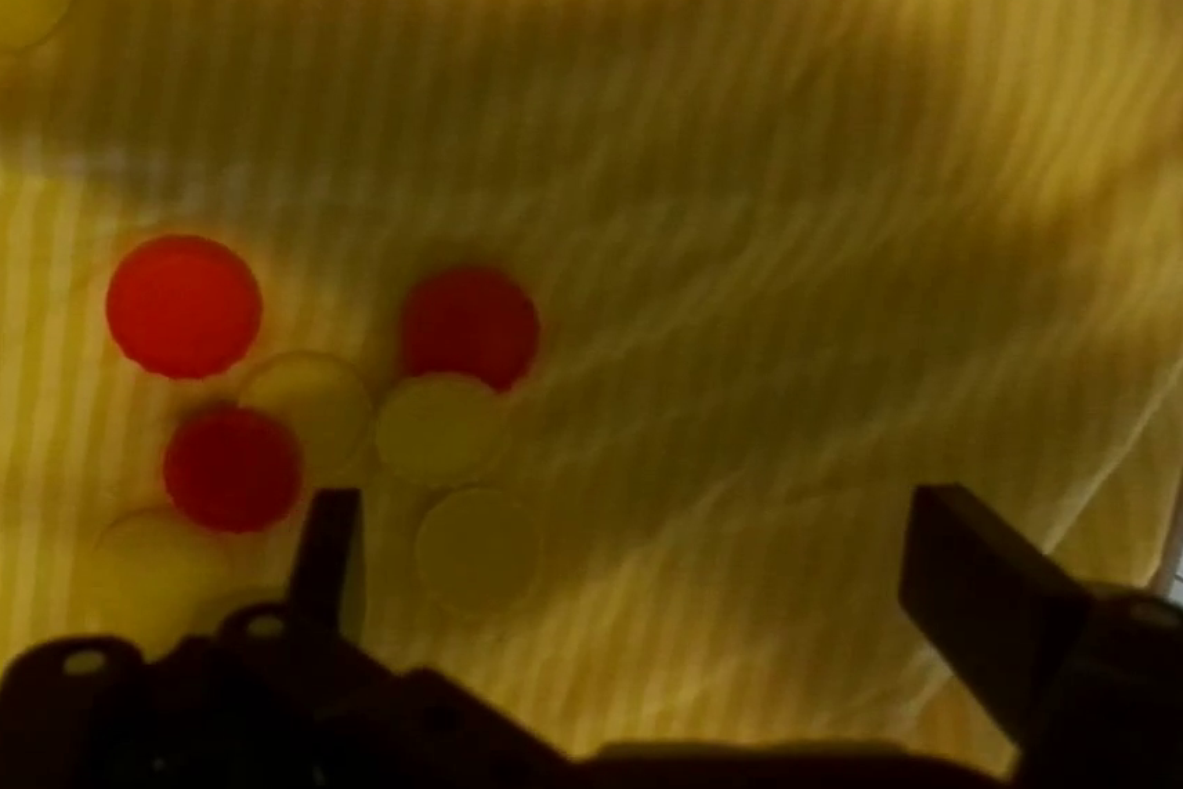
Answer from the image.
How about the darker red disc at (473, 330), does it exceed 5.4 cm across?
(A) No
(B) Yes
(A)
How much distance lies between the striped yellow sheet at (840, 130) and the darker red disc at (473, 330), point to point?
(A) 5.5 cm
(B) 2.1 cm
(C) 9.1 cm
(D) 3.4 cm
(C)
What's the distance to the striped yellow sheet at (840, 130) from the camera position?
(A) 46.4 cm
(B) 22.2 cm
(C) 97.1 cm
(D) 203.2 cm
(B)
